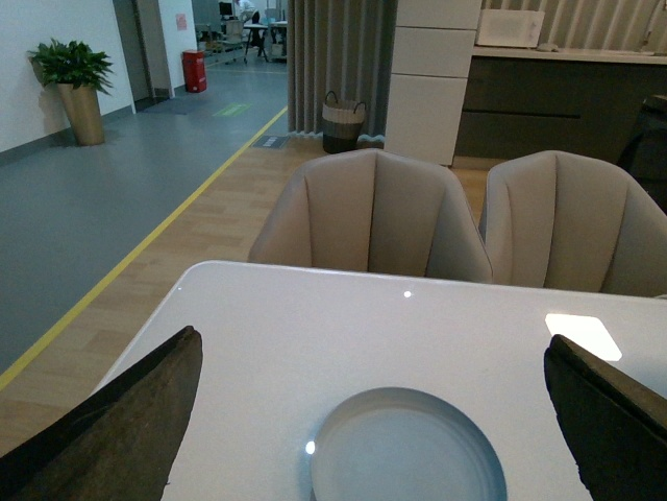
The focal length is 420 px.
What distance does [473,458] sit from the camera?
0.451m

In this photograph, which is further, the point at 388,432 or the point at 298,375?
the point at 298,375

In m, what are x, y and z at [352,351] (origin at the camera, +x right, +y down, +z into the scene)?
(0.029, 0.139, 0.610)

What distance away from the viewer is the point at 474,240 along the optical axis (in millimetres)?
798

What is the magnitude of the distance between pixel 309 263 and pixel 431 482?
0.536m

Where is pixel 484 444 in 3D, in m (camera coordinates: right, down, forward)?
(0.169, 0.209, 0.460)

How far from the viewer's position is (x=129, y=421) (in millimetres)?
70

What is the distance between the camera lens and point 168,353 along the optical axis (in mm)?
85

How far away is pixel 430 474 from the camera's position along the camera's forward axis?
0.435m

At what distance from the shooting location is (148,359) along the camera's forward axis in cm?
8.3

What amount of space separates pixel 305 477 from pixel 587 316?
1.807 feet

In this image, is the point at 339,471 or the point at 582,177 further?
the point at 582,177

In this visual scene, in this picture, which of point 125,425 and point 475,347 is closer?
point 125,425

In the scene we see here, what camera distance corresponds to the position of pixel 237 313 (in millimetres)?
690

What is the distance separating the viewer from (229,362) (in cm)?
58.8

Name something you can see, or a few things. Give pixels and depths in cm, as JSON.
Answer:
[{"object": "plate", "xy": [410, 448], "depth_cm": 46.0}]

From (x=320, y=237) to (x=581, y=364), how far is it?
2.621 feet

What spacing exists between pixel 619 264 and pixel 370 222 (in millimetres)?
567
